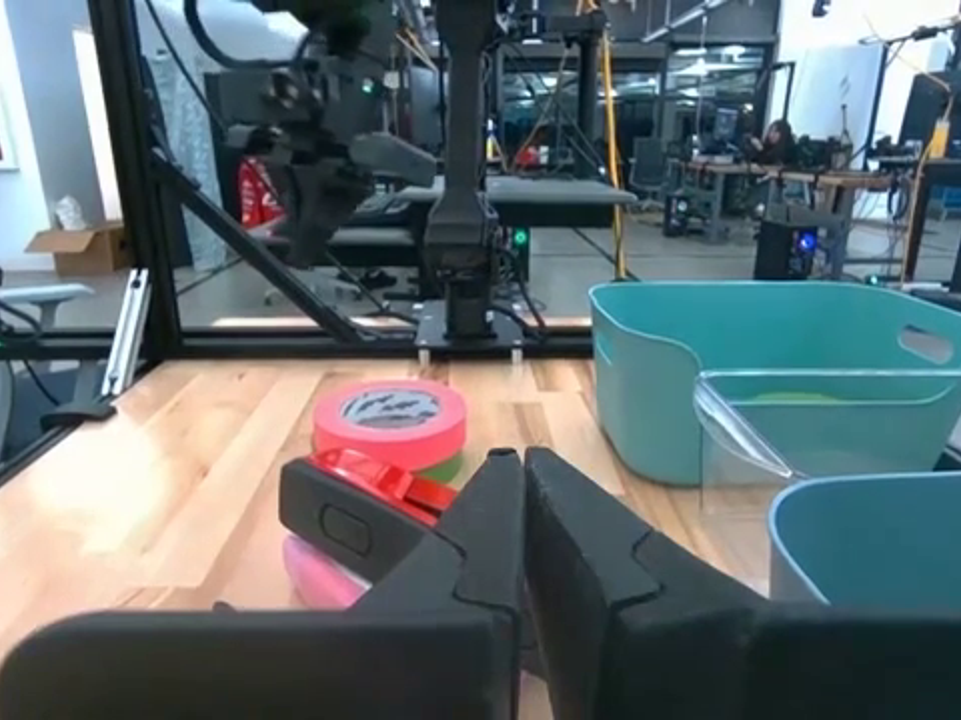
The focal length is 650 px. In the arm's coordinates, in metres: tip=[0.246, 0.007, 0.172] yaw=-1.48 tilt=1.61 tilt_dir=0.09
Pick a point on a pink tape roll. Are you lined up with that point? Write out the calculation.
Pink tape roll: at (391, 419)
Going straight down, the gripper lands: below the image
Offset right in the image ~ -0.066 m
Offset up in the image ~ 0.357 m
Image right, in the arm's axes = (cos(yaw), sin(yaw)) = (cos(-1.48), sin(-1.48)) = (0.091, -0.996)
Image up, in the arm's axes = (-sin(yaw), cos(yaw)) = (0.996, 0.091)
Move = offset right * image right + offset up * image up = -0.066 * (0.091, -0.996) + 0.357 * (0.996, 0.091) = (0.350, 0.098) m
Target = tip + move = (0.246, 0.007) + (0.350, 0.098) = (0.596, 0.105) m
Distance to move = sqrt(0.350**2 + 0.098**2) = 0.363 m
Lined up (within 0.02 m)? 0.363 >= 0.02, so no
